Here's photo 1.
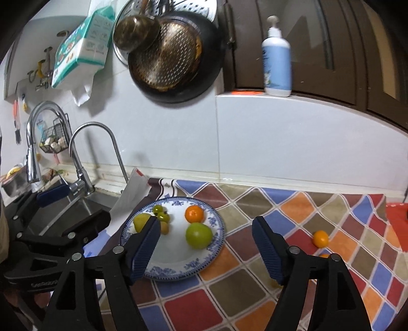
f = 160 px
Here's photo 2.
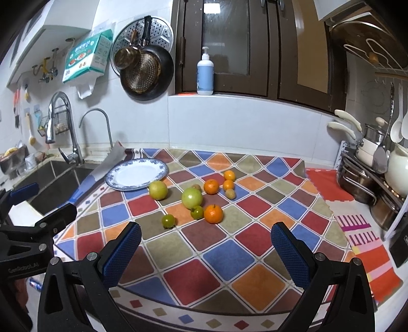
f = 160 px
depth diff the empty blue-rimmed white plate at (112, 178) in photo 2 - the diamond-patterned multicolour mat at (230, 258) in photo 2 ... 204 mm
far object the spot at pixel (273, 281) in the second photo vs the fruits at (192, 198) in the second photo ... the fruits at (192, 198) in the second photo
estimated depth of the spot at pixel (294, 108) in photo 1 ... 258 mm
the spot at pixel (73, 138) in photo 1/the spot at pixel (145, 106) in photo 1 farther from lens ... the spot at pixel (145, 106) in photo 1
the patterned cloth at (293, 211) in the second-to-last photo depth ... 320 mm
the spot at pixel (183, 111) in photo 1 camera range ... 331 mm
